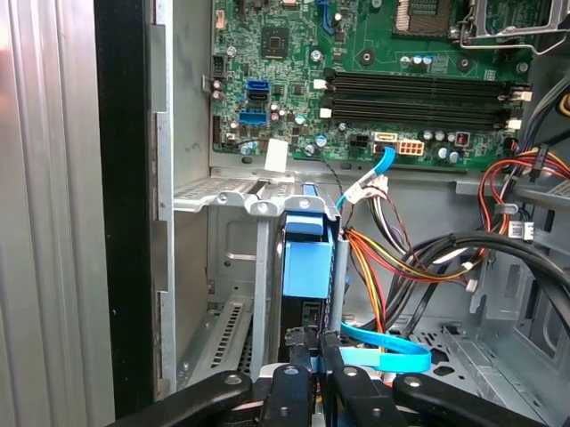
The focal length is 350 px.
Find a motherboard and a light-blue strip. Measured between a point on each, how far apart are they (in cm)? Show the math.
Motherboard: pixel (341, 79), depth ≈ 27.2 cm
Light-blue strip: pixel (412, 358), depth ≈ 17.1 cm
Difference in the image plane ≈ 17.7 cm
Depth difference = 27.2 - 17.1 = 10.1 cm
Distance = √(difference in the image plane² + depth difference²) = √(17.7² + 10.1²) = 20.4 cm
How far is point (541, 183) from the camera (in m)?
0.255
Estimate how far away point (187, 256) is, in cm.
26.0
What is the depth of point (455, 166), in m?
0.288
